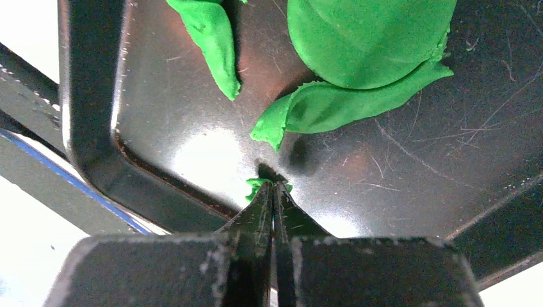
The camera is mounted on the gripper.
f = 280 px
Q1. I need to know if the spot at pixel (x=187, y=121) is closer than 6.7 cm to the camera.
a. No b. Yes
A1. a.

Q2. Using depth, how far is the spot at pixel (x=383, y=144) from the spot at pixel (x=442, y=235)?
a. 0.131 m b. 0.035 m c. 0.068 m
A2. c.

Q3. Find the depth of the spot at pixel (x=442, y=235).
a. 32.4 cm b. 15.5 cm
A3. b.

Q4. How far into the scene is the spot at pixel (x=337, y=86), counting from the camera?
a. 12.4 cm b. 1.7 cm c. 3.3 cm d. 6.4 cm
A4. a.

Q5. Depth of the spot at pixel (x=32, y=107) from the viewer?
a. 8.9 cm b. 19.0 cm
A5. b.

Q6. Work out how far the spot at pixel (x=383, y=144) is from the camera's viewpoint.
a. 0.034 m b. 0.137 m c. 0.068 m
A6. b.

